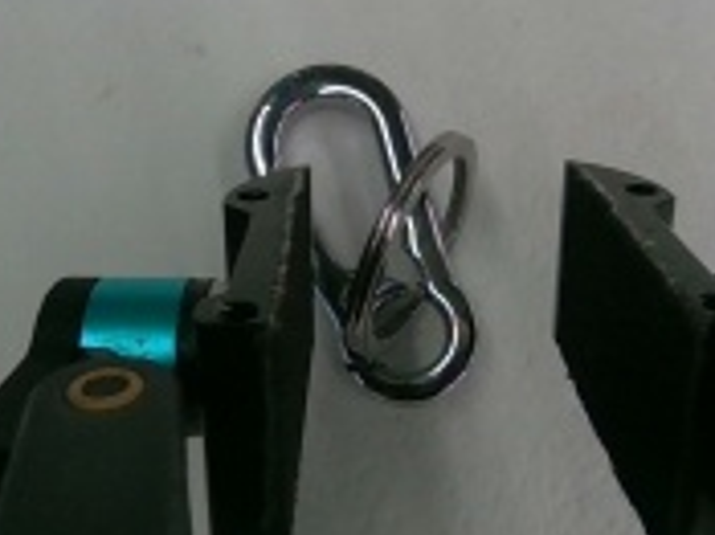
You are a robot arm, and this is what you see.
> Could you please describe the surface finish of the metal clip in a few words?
smooth and shiny
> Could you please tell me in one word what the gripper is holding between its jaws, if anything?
Nothing
> How far from the camera would you say the metal carabiner clip at (349, 210) is? Answer in centimeters.
approximately 12.6 cm
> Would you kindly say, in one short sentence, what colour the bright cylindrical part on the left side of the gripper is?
The cylindrical part is teal.
